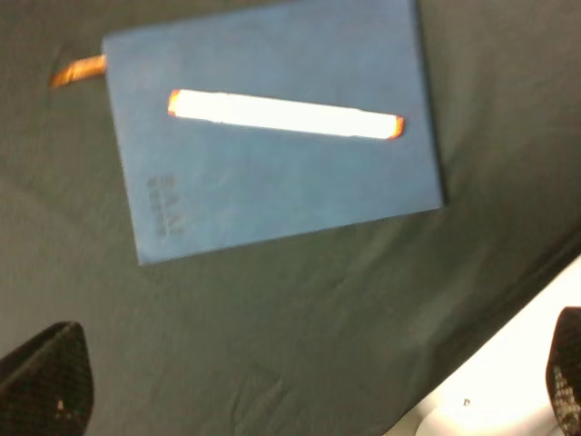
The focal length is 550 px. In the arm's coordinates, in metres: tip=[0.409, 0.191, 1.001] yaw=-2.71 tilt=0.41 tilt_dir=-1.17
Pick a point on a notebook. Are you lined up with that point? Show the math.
Notebook: at (212, 183)
Going straight down, the gripper lands at: (294, 266)
Offset right in the image ≈ -0.056 m
Offset up in the image ≈ 0.059 m
Image right, in the arm's axes = (cos(yaw), sin(yaw)) = (cos(-2.71), sin(-2.71)) = (-0.908, -0.418)
Image up, in the arm's axes = (-sin(yaw), cos(yaw)) = (0.418, -0.908)
Move = offset right * image right + offset up * image up = -0.056 * (-0.908, -0.418) + 0.059 * (0.418, -0.908) = (0.076, -0.030) m
New position = tip + move = (0.409, 0.191) + (0.076, -0.030) = (0.485, 0.161) m
Distance to move = sqrt(0.076^2 + (-0.030)^2) = 0.082 m
Lined up (within 0.02 m)? 0.082 >= 0.02, so no
